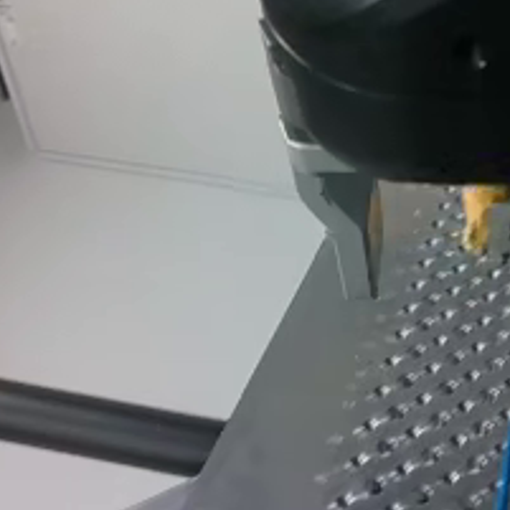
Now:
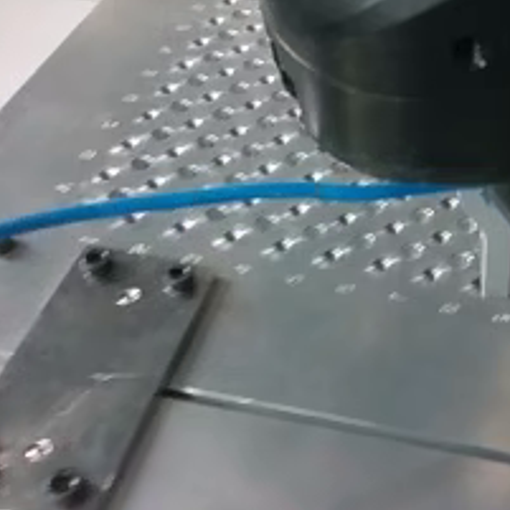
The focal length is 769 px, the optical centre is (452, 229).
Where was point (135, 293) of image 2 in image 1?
out of view
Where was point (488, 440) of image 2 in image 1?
out of view
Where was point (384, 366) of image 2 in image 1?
out of view
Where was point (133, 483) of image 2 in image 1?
out of view
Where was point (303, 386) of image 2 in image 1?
out of view
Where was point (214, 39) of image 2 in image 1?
[420, 304]
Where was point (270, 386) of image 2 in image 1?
out of view
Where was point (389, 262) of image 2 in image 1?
out of view
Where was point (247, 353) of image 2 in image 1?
out of view
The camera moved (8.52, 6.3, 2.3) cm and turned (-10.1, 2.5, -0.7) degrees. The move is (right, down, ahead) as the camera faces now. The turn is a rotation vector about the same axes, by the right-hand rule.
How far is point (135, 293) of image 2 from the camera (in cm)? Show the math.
In image 1: out of view, so can't triangulate
Estimated depth ≈ 27.6 cm
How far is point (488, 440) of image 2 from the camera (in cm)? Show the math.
In image 1: out of view, so can't triangulate
Estimated depth ≈ 25.5 cm
